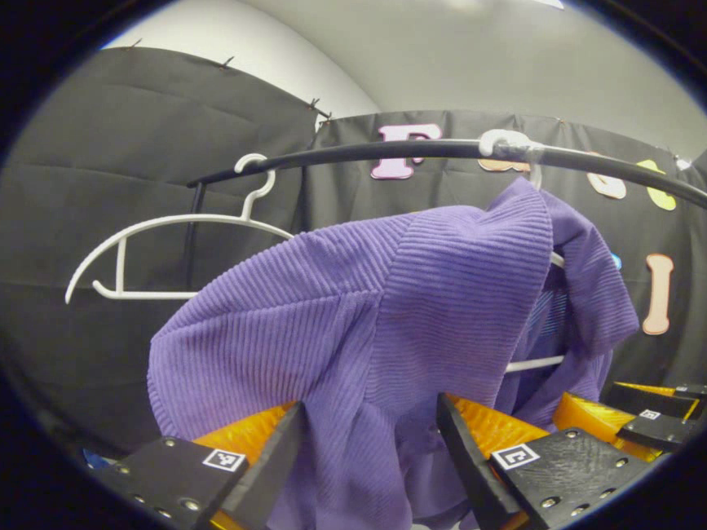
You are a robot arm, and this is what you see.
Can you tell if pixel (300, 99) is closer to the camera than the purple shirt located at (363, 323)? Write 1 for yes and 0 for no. 0
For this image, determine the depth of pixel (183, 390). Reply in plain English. The range from the camera to pixel (183, 390) is 9.3 cm.
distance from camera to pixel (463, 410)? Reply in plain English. The camera depth at pixel (463, 410) is 10.0 cm.
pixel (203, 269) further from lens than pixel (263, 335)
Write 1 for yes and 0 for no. 1
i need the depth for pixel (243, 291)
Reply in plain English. The camera depth at pixel (243, 291) is 10.8 cm.
